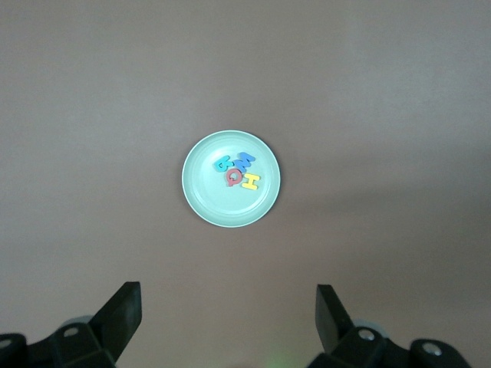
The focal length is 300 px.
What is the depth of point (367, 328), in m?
0.11
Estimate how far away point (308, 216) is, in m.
0.65
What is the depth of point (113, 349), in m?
0.12
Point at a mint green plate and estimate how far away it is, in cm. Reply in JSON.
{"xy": [227, 206], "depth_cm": 63.3}
